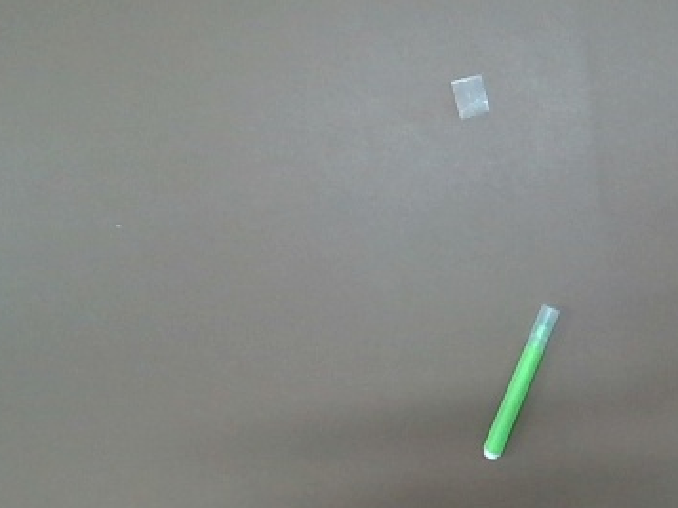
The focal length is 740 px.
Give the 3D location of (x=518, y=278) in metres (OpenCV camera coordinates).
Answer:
(0.143, 0.020, 0.574)

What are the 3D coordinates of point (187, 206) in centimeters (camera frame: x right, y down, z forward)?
(-11.9, -3.7, 62.4)

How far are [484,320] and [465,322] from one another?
0.015 m

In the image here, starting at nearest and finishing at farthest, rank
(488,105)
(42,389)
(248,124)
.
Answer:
(488,105) → (248,124) → (42,389)

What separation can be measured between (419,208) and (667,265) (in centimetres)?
20.1

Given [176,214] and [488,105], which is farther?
[176,214]

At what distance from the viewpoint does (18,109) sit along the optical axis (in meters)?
0.648

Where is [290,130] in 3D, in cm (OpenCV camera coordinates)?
(-3.6, -9.7, 60.6)

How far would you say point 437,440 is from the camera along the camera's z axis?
1.935ft

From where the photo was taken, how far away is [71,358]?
647 millimetres

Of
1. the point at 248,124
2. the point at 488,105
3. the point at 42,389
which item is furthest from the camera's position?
the point at 42,389

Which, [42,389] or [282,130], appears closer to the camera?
[282,130]

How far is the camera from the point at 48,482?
65.4 centimetres

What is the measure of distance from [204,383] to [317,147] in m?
0.214

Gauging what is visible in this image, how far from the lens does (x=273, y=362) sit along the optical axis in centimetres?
61.4

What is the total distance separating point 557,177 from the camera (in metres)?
0.566

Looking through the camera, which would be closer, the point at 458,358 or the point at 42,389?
the point at 458,358

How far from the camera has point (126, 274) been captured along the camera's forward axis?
2.084 ft

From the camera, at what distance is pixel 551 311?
22.28 inches

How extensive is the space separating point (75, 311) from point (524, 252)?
0.372 meters

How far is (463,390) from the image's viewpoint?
23.02 inches

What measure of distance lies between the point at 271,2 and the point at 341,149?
0.413 ft

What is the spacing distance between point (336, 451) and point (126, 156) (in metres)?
0.293
